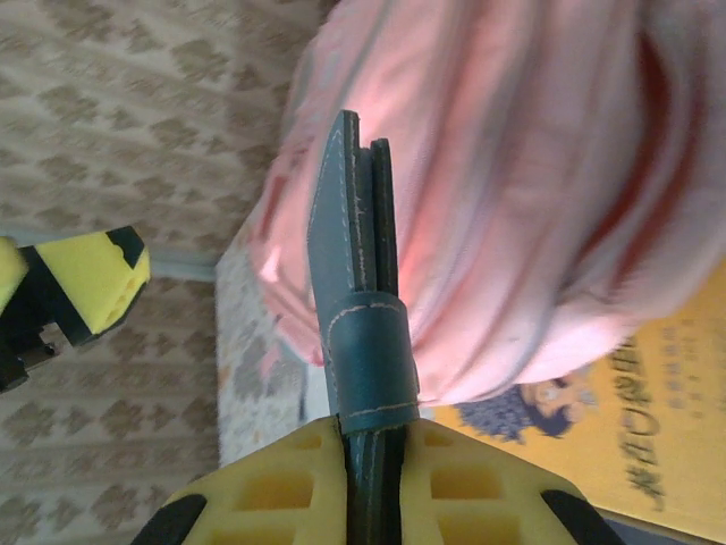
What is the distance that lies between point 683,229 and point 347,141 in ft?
0.537

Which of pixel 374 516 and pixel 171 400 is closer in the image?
pixel 374 516

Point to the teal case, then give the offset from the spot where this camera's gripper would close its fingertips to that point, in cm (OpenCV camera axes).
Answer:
[361, 261], offset (-0.2, -3.7, -1.7)

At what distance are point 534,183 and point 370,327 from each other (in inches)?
5.74

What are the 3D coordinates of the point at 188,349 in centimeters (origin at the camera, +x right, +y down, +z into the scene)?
(-36.7, 15.9, 91.2)

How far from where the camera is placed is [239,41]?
0.555 metres

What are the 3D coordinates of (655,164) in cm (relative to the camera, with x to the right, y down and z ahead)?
(12.0, -4.5, 18.2)

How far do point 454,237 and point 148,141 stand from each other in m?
0.631

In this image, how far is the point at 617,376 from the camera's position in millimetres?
237

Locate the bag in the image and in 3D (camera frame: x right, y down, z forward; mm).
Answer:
(533,172), at (72, -43, 189)

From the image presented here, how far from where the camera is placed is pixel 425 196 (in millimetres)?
208

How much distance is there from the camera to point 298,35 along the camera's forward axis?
0.560 meters

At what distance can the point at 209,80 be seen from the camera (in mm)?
596

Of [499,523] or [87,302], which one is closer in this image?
[499,523]

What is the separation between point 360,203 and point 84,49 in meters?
0.623

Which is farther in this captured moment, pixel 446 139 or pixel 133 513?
pixel 133 513

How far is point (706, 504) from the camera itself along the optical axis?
7.84 inches

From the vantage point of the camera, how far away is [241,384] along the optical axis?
29.32 inches

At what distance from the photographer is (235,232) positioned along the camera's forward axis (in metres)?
0.926
